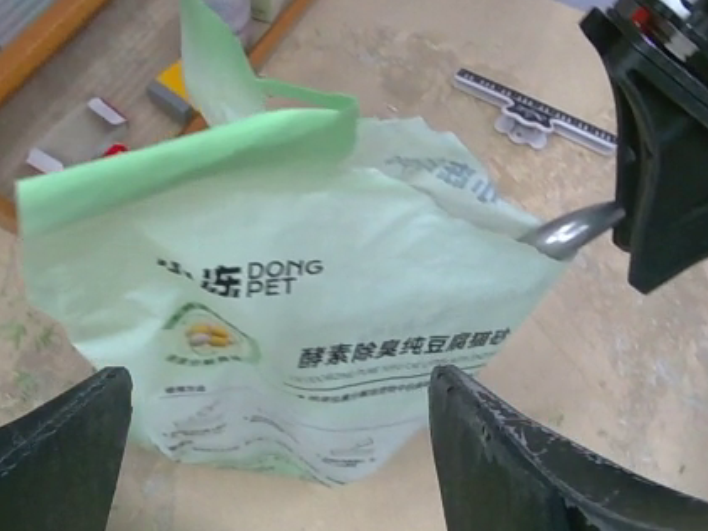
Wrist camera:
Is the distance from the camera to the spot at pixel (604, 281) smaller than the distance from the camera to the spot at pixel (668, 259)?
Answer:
no
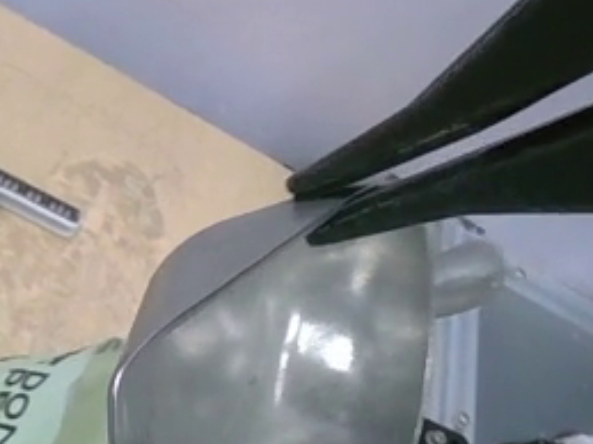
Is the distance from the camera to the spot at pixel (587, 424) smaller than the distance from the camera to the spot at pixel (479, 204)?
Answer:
no
